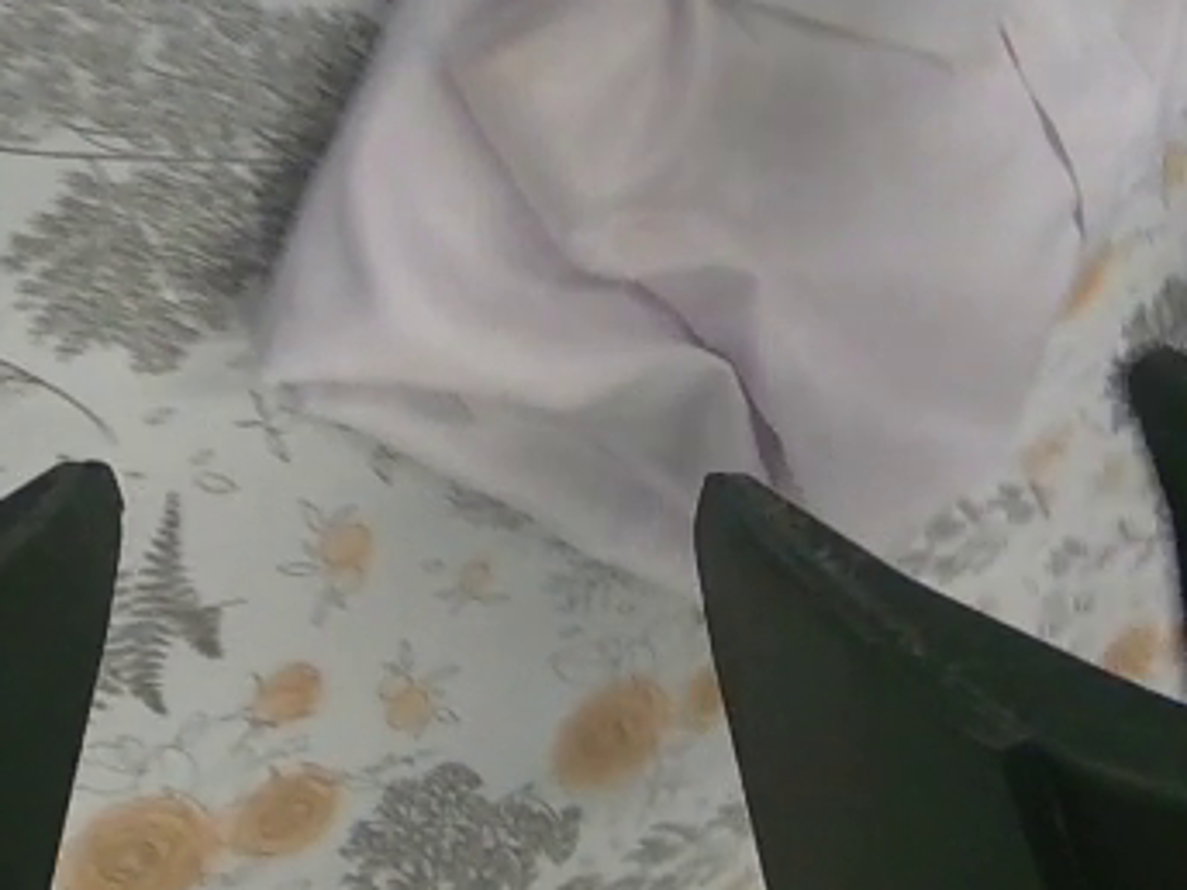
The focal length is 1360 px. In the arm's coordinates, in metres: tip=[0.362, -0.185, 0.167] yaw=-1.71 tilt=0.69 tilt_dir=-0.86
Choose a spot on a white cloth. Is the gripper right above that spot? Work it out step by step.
White cloth: at (822, 1)
Spot straight below the gripper: (58, 180)
Gap right in the picture ~ 0.143 m
Gap up in the picture ~ 0.034 m
Picture right, in the arm's axes = (cos(yaw), sin(yaw)) = (cos(-1.71), sin(-1.71)) = (-0.139, -0.990)
Picture up, in the arm's axes = (-sin(yaw), cos(yaw)) = (0.990, -0.139)
Move = gap right * picture right + gap up * picture up = 0.143 * (-0.139, -0.990) + 0.034 * (0.990, -0.139) = (0.014, -0.146) m
New position = tip + move = (0.362, -0.185) + (0.014, -0.146) = (0.376, -0.331) m
Distance to move = sqrt(0.014**2 + (-0.146)**2) = 0.147 m
Lined up (within 0.02 m)? 0.147 >= 0.02, so no
